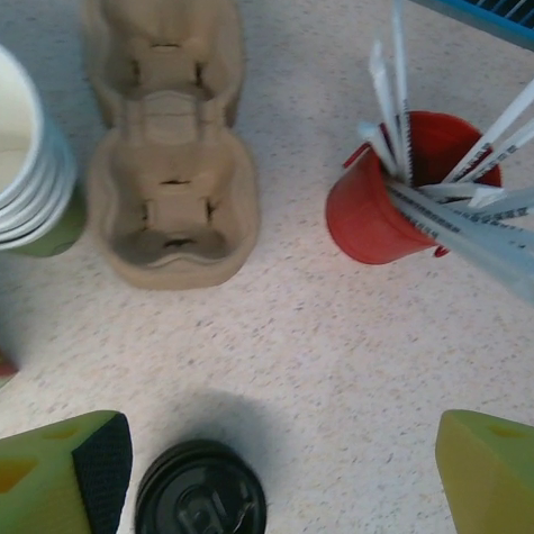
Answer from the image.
- Is the end effector offset to the left relative to the round black lid? Return a boolean.
= false
- For a robot that picked up the round black lid, which way would it carry it to reach the red plastic bucket at (x=367, y=225), left or right in the frame?
= right
- Down or up in the picture: which way must the round black lid go to end up at the red plastic bucket at (x=367, y=225)?
= up
- Moving 10cm along the pointing direction, do the gripper's fingertips undershoot the red plastic bucket at (x=367, y=225)? Return a boolean.
= true
